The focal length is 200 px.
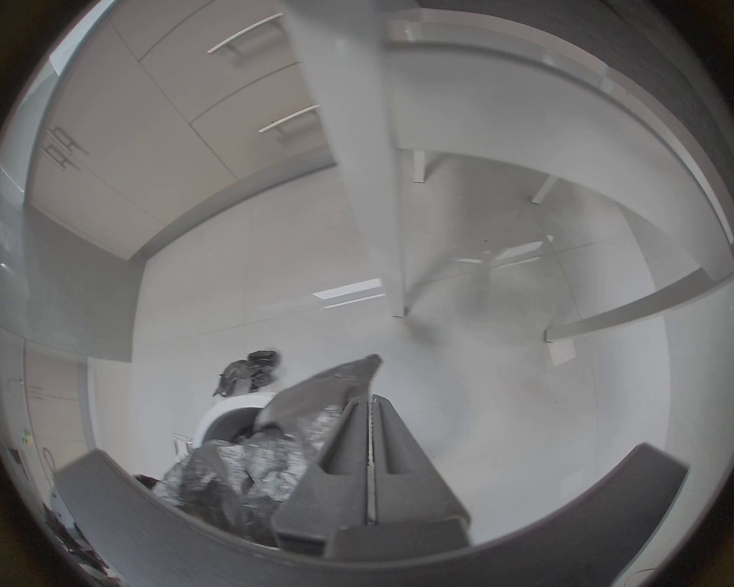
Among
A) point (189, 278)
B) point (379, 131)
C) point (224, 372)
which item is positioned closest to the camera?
point (379, 131)

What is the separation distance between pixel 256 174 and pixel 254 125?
18.4cm

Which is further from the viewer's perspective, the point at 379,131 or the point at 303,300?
the point at 303,300

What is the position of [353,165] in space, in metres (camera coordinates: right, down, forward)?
(-0.006, -0.059, 0.080)

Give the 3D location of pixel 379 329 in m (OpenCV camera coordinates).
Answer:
(0.027, 0.070, 0.397)

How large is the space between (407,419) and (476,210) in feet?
1.641

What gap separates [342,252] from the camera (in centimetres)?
46.1

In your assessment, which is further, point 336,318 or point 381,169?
point 336,318

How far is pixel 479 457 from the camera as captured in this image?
11.46 inches

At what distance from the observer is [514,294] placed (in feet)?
1.201

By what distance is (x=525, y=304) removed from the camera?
356 mm

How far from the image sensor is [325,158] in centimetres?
53.0

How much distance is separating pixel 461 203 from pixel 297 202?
45.9 centimetres

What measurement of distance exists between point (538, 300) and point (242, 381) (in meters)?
0.665

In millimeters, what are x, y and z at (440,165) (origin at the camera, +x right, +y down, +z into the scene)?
(216, -377, 493)

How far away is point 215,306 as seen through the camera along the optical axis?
0.491 meters

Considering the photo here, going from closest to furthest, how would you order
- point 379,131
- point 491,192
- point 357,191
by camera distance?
point 379,131, point 357,191, point 491,192

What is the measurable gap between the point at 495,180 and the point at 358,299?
1.662 feet

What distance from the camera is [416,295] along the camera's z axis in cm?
40.2

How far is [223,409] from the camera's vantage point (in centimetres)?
14.7

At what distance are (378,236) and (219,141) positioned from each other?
1.815 ft

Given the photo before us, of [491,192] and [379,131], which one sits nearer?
[379,131]

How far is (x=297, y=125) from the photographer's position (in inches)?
14.70
